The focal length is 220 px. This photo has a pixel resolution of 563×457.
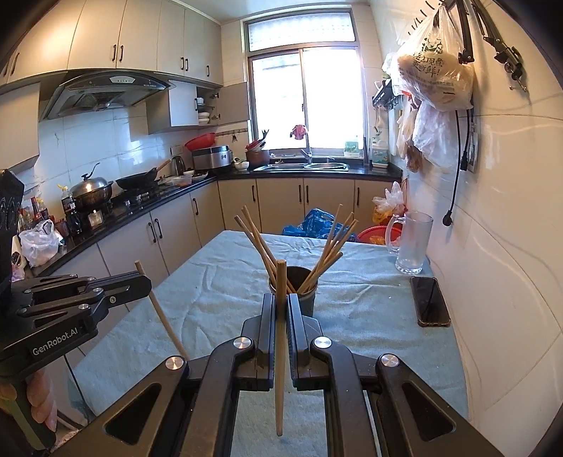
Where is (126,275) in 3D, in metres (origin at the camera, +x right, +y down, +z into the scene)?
(-0.123, 0.036, 0.138)

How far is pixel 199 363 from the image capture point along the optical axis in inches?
2.61

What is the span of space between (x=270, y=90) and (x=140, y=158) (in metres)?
1.433

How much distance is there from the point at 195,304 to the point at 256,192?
1338mm

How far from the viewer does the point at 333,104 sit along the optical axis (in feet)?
6.003

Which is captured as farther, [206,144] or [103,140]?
[206,144]

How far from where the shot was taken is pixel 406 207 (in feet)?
3.929

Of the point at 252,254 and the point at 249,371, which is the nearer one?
the point at 249,371

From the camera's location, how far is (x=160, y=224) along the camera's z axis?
1.188 m

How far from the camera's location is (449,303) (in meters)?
0.526

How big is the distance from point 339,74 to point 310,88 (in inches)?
13.20

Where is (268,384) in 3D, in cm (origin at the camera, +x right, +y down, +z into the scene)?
(-0.4, 5.5, 6.2)

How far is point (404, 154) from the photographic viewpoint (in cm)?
93.6

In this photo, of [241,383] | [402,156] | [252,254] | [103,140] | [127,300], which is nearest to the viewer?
[241,383]

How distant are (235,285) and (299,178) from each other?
3.915 feet

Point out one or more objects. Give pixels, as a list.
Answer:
- glass mug (414, 243)

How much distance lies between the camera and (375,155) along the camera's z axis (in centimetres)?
169.4

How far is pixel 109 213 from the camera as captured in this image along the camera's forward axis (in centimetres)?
99.8
